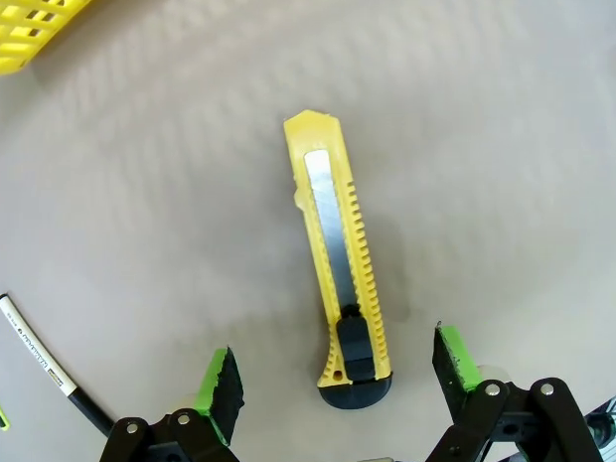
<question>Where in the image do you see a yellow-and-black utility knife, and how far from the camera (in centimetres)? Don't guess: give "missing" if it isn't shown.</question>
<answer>(334, 248), 14.9 cm</answer>
